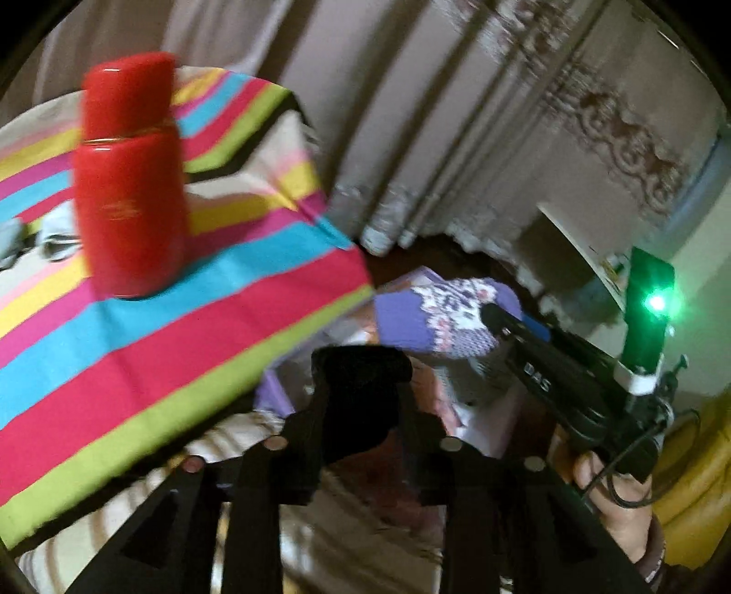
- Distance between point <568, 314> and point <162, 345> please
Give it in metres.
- Straight line: 2.12 metres.
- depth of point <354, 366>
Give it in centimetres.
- Depth: 13 centimetres.
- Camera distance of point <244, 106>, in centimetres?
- Approximately 36 centimetres.
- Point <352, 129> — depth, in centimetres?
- Around 70 centimetres.
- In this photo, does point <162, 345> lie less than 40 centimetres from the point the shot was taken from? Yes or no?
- Yes
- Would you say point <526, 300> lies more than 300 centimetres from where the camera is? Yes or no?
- No
